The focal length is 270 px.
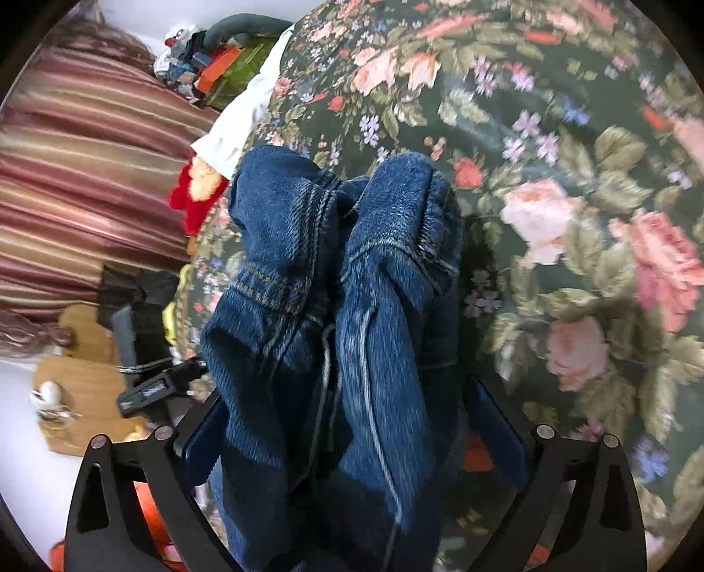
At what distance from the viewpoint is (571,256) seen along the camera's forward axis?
0.291ft

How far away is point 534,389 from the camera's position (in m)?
0.10

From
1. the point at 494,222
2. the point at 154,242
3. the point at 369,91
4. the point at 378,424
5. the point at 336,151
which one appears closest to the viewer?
the point at 378,424

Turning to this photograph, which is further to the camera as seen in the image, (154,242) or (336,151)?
(154,242)

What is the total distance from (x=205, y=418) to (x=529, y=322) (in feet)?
0.46

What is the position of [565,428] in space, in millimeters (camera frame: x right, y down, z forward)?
(98, 61, 85)

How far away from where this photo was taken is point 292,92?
35.4 centimetres

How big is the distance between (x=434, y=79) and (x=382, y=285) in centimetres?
14.3

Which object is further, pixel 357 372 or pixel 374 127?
pixel 374 127

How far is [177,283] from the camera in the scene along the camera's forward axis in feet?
3.80

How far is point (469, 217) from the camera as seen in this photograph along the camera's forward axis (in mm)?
127

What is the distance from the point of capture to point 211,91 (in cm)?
101.6

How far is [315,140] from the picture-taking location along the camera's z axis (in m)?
0.24

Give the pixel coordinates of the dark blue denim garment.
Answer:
[335,308]

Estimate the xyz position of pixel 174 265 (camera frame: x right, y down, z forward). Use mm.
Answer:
(-1215, -209, 1522)

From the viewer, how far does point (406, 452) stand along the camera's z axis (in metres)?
0.07

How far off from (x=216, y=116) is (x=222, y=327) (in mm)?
1856

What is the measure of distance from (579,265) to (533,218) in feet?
0.10
